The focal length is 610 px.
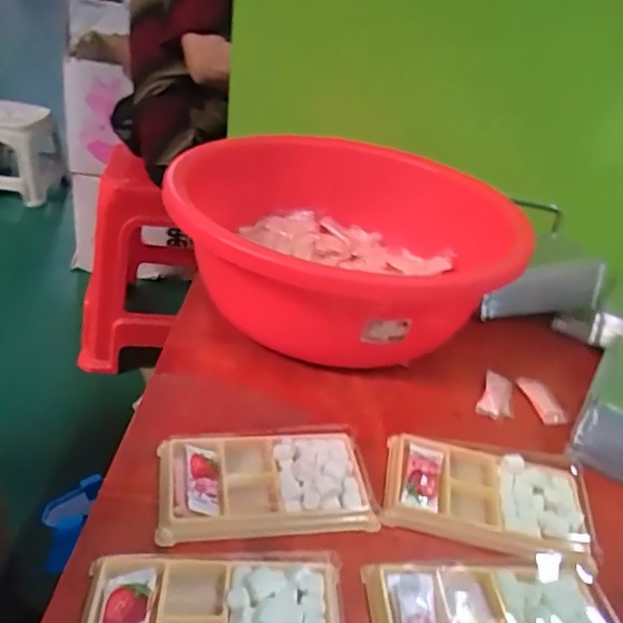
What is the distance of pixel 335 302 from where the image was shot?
43.0cm

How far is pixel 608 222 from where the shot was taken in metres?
0.650

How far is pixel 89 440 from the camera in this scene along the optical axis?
2.248 m

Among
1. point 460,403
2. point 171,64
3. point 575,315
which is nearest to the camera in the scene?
point 460,403

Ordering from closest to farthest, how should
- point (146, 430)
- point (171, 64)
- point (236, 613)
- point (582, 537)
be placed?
point (236, 613) → point (582, 537) → point (146, 430) → point (171, 64)

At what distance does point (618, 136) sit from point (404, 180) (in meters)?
0.205

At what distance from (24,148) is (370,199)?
1.785m

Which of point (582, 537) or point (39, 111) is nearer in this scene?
point (582, 537)

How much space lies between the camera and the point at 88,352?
1.497m

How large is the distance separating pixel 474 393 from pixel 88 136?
1455 mm

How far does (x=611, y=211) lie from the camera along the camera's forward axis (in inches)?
25.07

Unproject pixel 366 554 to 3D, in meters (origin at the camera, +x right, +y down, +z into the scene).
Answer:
(0.034, 0.151, 0.379)

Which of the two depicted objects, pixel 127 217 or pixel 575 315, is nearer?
pixel 575 315

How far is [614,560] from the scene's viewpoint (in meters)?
0.389

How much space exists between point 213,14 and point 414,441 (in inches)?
33.41

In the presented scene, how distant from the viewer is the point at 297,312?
18.27 inches

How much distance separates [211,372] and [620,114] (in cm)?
39.8

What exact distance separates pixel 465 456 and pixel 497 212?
256mm

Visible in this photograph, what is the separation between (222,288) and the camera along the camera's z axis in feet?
1.677

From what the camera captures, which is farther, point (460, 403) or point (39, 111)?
point (39, 111)

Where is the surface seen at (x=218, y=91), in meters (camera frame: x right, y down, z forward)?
(-0.169, -0.400, 1.112)

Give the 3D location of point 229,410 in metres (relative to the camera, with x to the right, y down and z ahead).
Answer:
(-0.065, 0.078, 0.483)

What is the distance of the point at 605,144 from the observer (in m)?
0.545
